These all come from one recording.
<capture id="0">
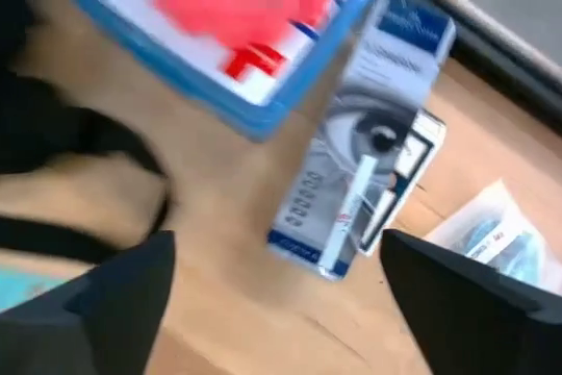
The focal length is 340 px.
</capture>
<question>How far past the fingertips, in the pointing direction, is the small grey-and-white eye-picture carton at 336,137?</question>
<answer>about 0.101 metres</answer>
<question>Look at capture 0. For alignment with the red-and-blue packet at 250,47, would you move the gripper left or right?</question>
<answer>left</answer>
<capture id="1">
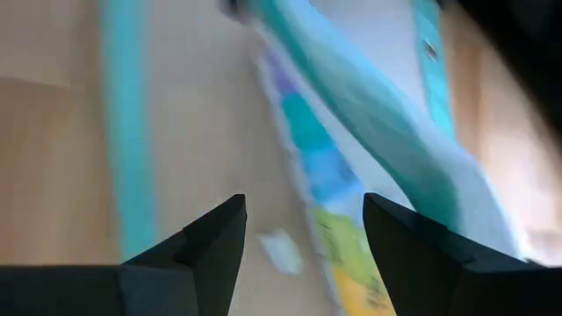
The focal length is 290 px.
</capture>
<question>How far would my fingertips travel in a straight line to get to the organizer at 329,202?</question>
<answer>about 0.070 metres</answer>
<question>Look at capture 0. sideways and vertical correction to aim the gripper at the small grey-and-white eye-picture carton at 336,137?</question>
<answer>right: 0.040 metres, up: 0.014 metres</answer>
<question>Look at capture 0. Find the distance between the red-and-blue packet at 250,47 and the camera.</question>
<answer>about 0.179 metres</answer>
